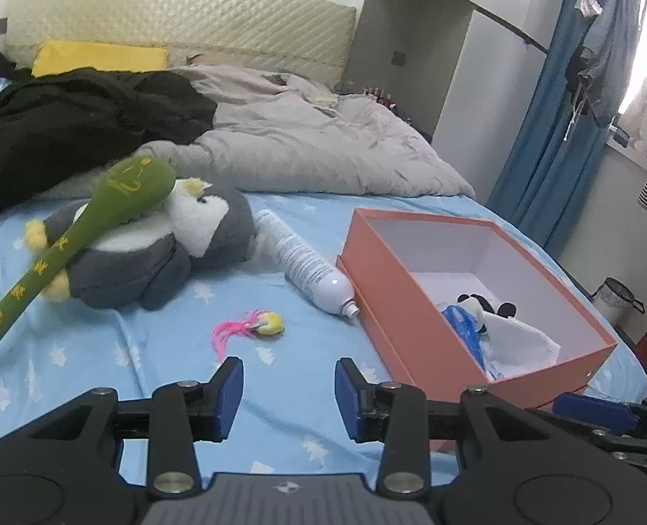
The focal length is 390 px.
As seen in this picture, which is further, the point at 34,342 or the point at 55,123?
the point at 55,123

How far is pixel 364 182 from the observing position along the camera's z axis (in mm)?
867

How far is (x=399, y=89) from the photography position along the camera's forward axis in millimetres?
2224

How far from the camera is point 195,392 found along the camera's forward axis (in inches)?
3.82

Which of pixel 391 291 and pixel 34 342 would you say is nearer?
pixel 34 342

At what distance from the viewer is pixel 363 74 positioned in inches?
82.75

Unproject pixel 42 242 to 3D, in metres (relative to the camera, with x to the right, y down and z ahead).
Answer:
(-0.351, -0.029, 0.399)

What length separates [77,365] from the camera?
349 millimetres

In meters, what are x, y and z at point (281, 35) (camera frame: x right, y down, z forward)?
(-0.194, -1.179, 1.773)

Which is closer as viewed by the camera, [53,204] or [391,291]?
[391,291]

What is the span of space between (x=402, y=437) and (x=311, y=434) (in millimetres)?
320

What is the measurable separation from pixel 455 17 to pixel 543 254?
1510 mm

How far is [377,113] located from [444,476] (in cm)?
127.9

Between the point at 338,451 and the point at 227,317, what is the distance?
22.2 cm

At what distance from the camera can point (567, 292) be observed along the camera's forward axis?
21.03 inches

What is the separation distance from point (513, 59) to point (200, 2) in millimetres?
1756

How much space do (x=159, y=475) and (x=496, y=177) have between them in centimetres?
278.0

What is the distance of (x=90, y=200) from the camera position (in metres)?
0.404

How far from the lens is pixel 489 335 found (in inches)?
20.57

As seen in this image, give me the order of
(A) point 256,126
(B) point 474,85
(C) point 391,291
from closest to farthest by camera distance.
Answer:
1. (C) point 391,291
2. (A) point 256,126
3. (B) point 474,85

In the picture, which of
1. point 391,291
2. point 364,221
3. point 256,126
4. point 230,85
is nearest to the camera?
point 391,291

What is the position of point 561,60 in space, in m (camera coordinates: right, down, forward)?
(1.530, -1.274, 1.878)

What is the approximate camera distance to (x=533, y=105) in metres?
2.136
